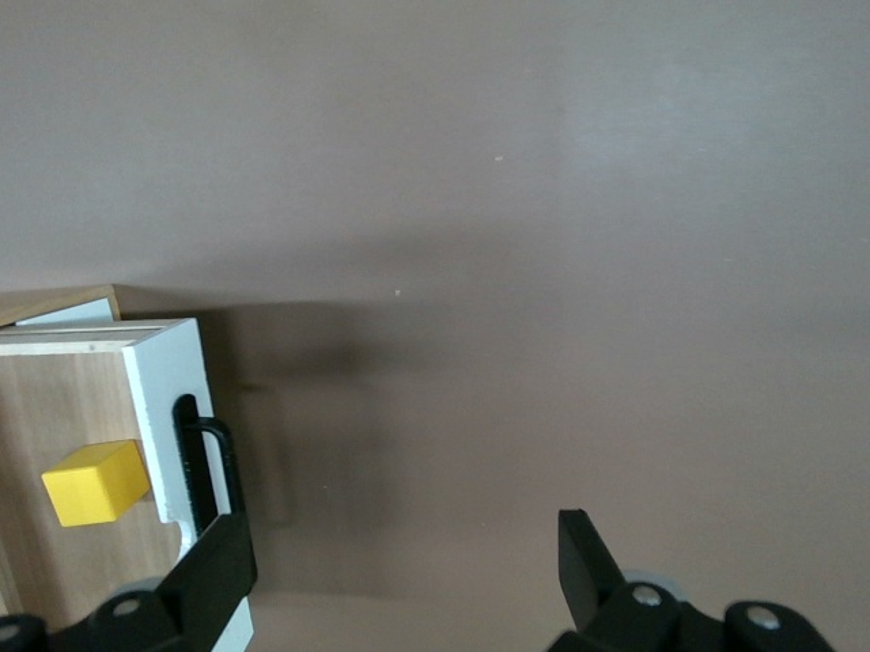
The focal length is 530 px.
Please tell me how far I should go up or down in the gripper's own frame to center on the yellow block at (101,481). down: 93 mm
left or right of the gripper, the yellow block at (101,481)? left
